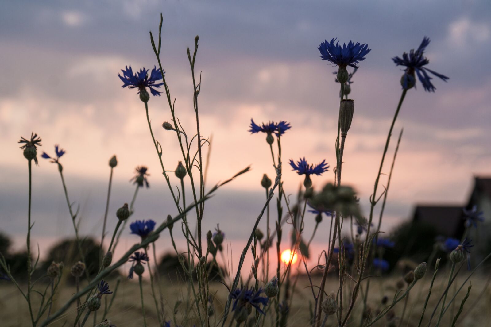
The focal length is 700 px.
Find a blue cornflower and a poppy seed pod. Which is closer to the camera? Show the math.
Blue cornflower: pixel (417, 67), depth: about 37.5 cm
Poppy seed pod: pixel (346, 115), depth: about 41.3 cm
Comparison: 37.5 < 41.3
Closer: blue cornflower
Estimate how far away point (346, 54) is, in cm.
42.3
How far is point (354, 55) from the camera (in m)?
0.42
